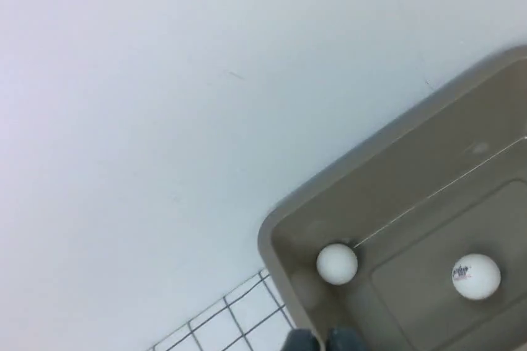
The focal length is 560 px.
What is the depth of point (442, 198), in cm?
53.7
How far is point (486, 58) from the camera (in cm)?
49.2
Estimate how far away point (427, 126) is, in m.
0.475
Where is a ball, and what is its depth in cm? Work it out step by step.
Location: (475, 270)
Edge pixels: (459, 259), (493, 293)
Span in the image = sqrt((493 - 459)**2 + (293 - 259)**2) = 48 px
Actual span ~ 3.9 cm
Distance = focal length * actual span / span in the image = 560 * 3.9 / 48 = 45.5 cm
